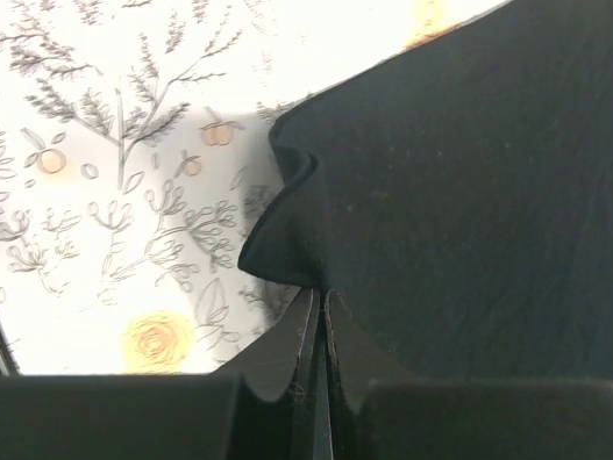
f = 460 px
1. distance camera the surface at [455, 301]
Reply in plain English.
I'd estimate 31 cm.
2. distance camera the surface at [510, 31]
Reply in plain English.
I'd estimate 27 cm.
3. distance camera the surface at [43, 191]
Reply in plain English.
I'd estimate 18 cm.
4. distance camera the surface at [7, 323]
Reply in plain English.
I'd estimate 19 cm.
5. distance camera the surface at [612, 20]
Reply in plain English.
I'd estimate 30 cm.
